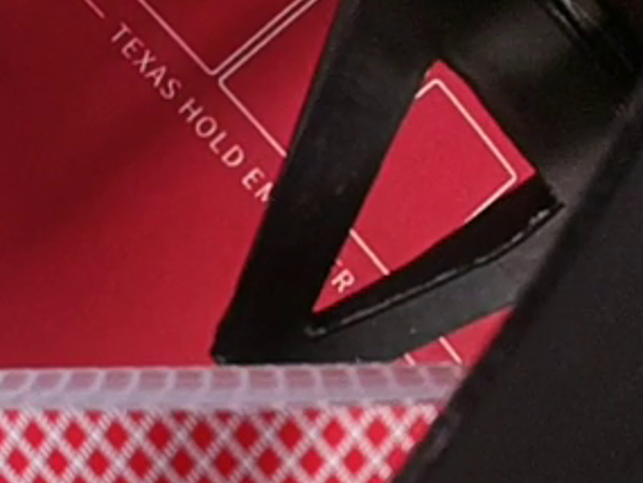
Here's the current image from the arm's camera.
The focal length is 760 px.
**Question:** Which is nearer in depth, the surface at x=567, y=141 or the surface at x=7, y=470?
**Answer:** the surface at x=7, y=470

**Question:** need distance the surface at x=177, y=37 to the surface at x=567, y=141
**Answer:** 122 mm

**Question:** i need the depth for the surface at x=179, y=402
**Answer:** 67 mm

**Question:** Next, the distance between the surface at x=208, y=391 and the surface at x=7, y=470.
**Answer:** 20 mm

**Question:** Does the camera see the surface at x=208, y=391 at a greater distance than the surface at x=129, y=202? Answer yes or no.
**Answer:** no

